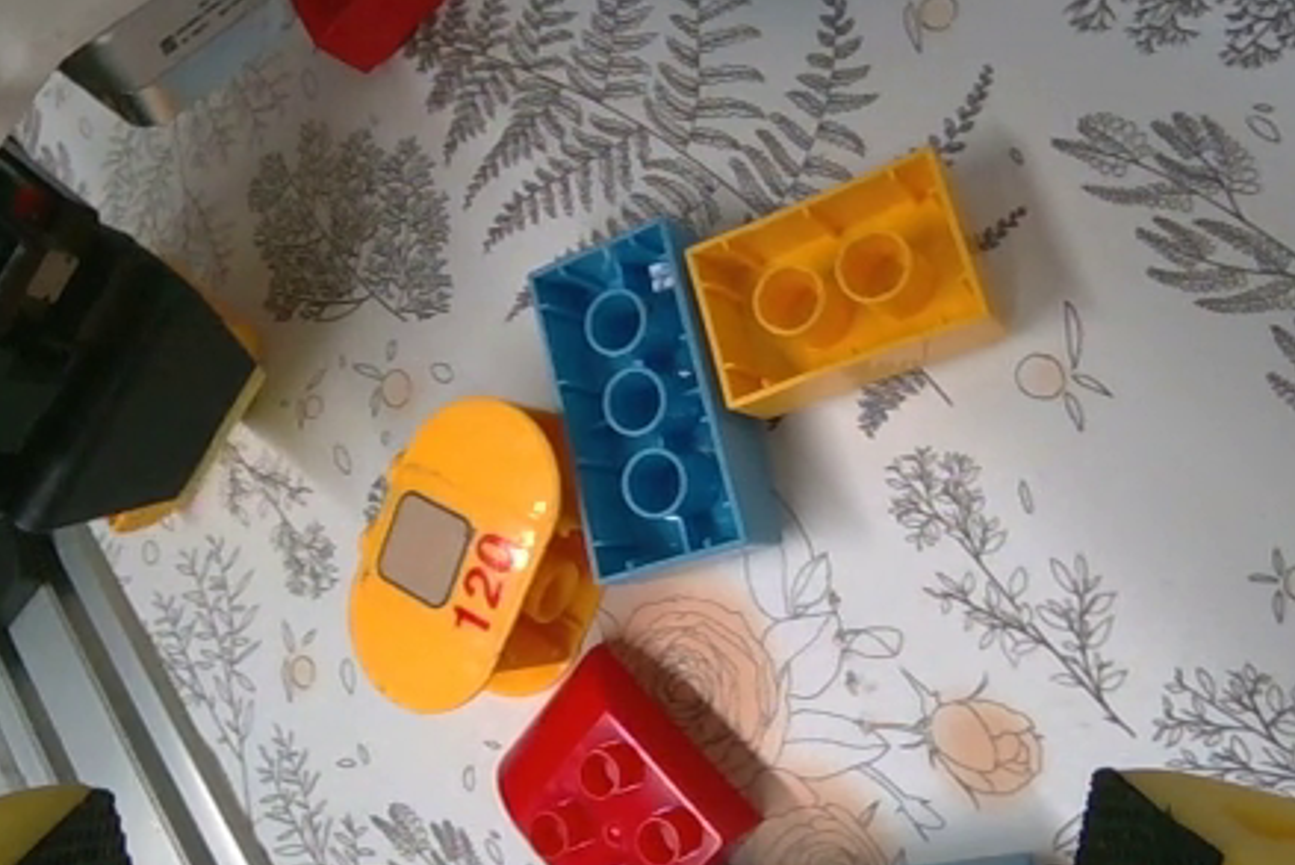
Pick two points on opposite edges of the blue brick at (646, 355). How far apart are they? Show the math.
True span ≈ 6.3 cm
Edge pixels: (619, 236), (692, 559)
Span in pixels = √((692 − 619)² + (559 − 236)²) = 331 px
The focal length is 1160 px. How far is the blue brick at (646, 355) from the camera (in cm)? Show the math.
Depth = focal length × true span ÷ span in pixels = 1160 × 6.3 ÷ 331 = 22.1 cm
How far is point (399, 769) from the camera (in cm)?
26.1
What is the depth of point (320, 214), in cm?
29.3
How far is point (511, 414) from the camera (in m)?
0.22
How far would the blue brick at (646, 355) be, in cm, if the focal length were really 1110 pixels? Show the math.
Depth = focal length × true span ÷ span in pixels = 1110 × 6.3 ÷ 331 = 21.1 cm
